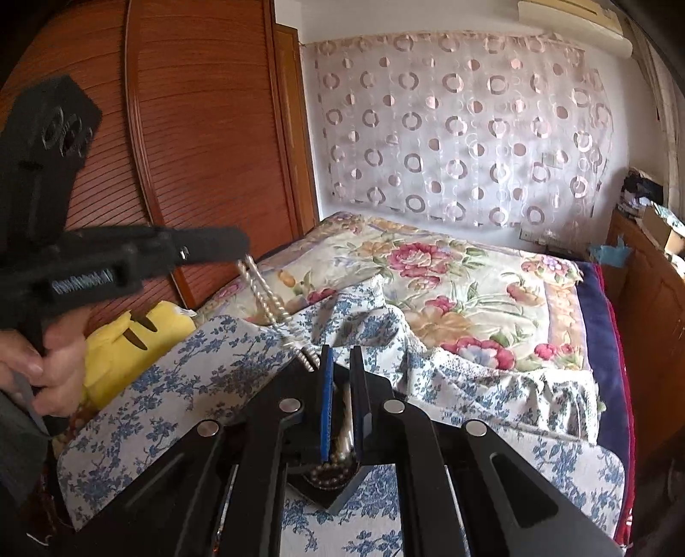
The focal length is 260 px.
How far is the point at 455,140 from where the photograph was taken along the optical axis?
1486 mm

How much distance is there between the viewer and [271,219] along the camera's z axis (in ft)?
3.974

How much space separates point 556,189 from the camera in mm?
1246

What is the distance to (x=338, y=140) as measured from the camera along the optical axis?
6.282 feet

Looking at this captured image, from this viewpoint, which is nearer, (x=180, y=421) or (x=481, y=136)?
(x=180, y=421)

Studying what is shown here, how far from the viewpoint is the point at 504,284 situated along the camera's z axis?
2.857 ft

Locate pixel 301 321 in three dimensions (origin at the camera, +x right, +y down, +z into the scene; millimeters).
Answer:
(-116, 95, 752)

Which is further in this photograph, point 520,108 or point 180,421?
point 520,108

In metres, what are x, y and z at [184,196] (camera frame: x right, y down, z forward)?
(-0.562, -0.334, 0.785)

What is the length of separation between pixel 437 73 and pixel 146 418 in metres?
2.128

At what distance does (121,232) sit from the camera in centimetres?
11.5

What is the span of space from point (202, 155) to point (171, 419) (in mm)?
905

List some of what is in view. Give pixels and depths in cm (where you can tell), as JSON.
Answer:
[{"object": "dark tray", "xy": [338, 493]}, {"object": "bed", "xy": [471, 279], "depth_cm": 92.7}, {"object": "bead necklace", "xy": [269, 303]}]

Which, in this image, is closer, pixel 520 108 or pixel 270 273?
pixel 270 273

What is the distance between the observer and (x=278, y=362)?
34.1 cm

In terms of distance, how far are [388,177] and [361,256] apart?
1084mm

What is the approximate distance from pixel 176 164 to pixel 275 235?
2.059ft

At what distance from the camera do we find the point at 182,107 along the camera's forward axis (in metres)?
0.637
